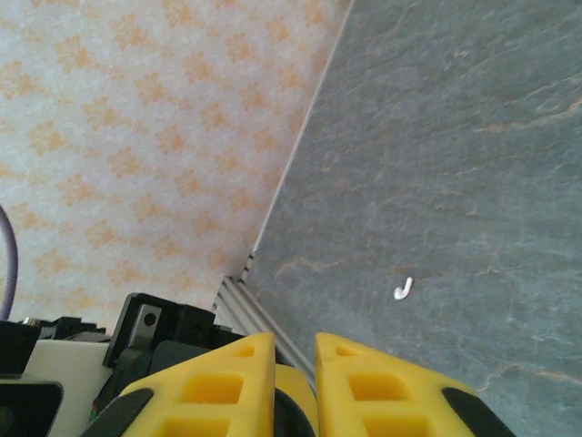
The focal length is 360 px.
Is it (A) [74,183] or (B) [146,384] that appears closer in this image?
(B) [146,384]

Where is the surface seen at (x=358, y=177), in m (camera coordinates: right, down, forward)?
(0.101, -0.059, 0.564)

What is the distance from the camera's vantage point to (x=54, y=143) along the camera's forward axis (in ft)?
1.93

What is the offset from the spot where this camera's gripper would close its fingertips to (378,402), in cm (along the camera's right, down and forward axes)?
(1.4, -0.4, -3.4)

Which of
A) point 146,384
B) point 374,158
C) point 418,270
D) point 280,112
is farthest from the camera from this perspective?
point 280,112

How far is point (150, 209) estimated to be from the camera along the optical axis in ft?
2.30

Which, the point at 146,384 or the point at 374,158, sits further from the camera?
the point at 374,158

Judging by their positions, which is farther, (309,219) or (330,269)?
(309,219)

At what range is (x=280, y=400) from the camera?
90 mm

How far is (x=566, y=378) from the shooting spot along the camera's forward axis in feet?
1.00

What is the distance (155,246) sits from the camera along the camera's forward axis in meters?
0.73

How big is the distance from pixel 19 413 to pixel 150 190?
2.033 ft

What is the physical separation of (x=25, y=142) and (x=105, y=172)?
0.12 m

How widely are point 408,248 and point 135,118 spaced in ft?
1.70

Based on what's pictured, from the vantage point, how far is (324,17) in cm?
76.1

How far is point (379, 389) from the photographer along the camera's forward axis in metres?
0.07

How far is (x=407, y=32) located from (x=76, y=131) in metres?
0.57

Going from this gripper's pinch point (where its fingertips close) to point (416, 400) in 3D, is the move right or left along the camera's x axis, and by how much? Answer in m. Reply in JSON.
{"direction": "right", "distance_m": 0.021}

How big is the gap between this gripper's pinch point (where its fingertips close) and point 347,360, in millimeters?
23

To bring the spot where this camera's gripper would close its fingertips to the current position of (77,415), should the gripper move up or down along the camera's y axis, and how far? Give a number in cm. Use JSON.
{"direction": "down", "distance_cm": 4.6}

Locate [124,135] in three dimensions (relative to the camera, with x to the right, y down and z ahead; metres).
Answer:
(-0.307, -0.145, 0.637)

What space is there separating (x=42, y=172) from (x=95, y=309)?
28.5 cm

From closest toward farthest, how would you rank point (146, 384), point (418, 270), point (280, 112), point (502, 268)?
1. point (146, 384)
2. point (502, 268)
3. point (418, 270)
4. point (280, 112)

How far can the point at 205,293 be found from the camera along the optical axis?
0.82m

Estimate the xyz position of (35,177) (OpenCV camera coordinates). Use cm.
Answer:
(-43.3, -6.3, 58.7)

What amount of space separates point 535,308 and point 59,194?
0.71 meters

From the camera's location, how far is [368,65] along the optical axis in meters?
0.61
